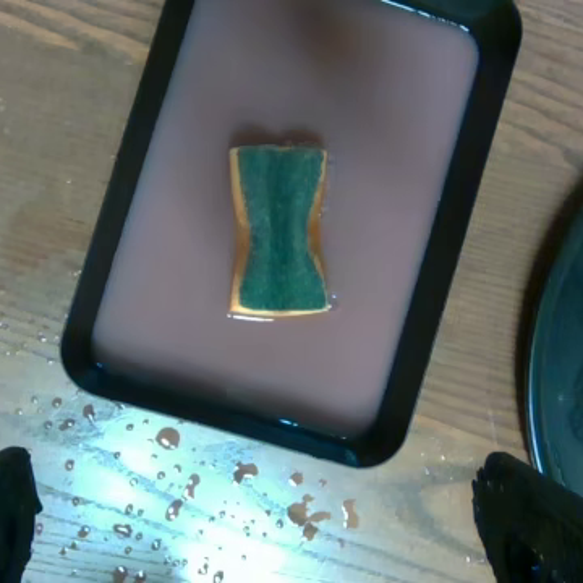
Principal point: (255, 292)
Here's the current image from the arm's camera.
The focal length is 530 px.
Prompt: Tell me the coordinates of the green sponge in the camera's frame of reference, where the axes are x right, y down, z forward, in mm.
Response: (12, -1, 285)

